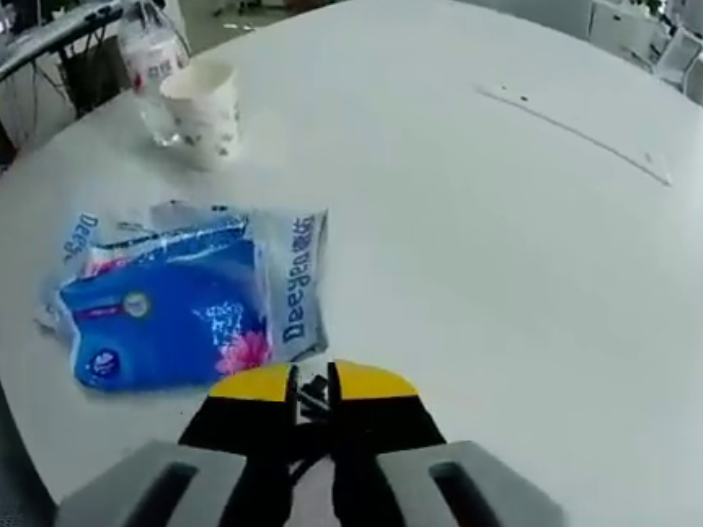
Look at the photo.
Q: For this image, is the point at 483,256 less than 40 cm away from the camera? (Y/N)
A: Y
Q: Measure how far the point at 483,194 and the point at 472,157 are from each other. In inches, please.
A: About 2.0 in apart.
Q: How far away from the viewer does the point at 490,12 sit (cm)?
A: The camera is 69.3 cm from the point at 490,12.
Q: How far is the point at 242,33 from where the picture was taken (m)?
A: Maybe 2.646 m.
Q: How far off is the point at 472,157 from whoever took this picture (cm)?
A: Roughly 29.4 cm from the viewpoint.
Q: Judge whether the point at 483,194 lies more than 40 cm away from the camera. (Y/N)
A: N
